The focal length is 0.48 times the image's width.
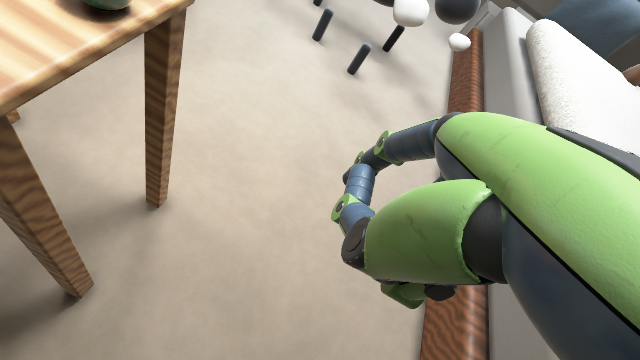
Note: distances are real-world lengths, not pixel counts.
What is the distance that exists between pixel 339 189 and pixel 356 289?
1.497 ft

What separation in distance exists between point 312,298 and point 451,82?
2.106 meters

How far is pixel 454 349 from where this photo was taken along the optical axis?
1.069 meters

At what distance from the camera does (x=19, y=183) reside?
41.2 centimetres

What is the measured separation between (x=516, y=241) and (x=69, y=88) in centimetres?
151.2

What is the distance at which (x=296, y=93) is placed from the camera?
66.63 inches

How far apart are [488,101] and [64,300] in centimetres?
216.4

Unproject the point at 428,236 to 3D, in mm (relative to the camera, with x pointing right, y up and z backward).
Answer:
(28, -15, -82)

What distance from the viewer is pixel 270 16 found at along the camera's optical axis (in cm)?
195.4

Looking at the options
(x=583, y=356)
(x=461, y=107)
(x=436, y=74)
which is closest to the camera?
(x=583, y=356)

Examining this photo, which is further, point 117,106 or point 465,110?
point 465,110

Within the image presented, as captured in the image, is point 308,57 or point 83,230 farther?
point 308,57

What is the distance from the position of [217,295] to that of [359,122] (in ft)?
3.897

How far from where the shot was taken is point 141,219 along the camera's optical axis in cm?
104.3

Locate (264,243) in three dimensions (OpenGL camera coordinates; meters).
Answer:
(-0.210, -0.240, -1.184)

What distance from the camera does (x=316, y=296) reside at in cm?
116.5

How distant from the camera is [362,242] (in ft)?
0.385

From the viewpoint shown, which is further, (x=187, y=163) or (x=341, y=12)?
(x=341, y=12)

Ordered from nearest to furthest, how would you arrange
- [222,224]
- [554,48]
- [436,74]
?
[222,224] < [554,48] < [436,74]

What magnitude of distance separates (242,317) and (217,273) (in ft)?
0.546

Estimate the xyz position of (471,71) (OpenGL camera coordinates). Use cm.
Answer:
(109.1, 78.1, -225.7)

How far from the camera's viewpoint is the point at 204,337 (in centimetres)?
95.1

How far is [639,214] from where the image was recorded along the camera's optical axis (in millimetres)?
49
